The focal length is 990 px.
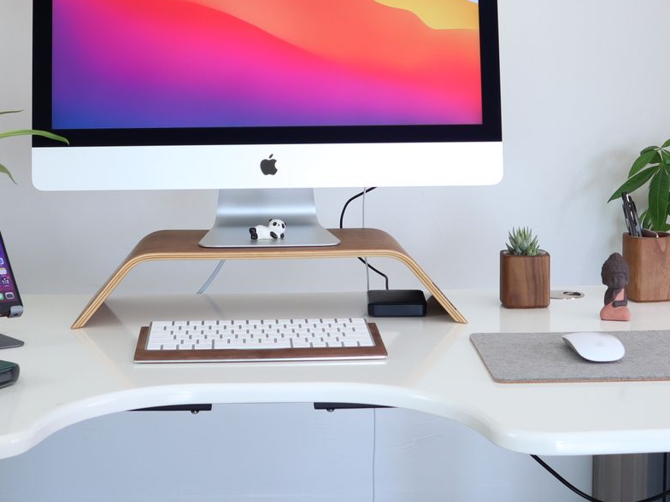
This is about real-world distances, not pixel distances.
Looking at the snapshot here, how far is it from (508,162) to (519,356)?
848 millimetres

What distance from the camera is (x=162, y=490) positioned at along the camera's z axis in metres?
2.21

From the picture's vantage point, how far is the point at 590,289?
191cm

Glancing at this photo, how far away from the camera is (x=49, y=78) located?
153cm

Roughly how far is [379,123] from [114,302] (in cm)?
55

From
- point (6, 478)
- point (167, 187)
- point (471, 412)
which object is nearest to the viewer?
point (471, 412)

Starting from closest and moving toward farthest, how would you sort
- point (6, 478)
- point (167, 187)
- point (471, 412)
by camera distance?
point (471, 412) → point (167, 187) → point (6, 478)

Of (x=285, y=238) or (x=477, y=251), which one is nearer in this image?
(x=285, y=238)

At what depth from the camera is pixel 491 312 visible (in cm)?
167

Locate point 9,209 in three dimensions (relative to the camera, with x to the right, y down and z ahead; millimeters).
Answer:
(-702, -90, 2108)

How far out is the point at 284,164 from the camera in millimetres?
1578

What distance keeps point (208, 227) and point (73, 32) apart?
28.1 inches

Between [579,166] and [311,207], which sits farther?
[579,166]

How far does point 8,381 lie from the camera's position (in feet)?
4.11

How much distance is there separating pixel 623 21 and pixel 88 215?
1.23 meters

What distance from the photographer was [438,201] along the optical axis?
2172 mm

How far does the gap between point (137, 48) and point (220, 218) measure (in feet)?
1.01

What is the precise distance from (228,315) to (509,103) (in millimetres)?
882

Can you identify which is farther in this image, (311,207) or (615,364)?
(311,207)

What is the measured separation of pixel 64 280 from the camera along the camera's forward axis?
7.05ft

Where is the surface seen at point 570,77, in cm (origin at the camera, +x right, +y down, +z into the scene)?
(51, -38, 216)

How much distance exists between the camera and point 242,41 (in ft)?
5.11

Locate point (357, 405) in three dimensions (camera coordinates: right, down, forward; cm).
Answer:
(3, 19, 130)
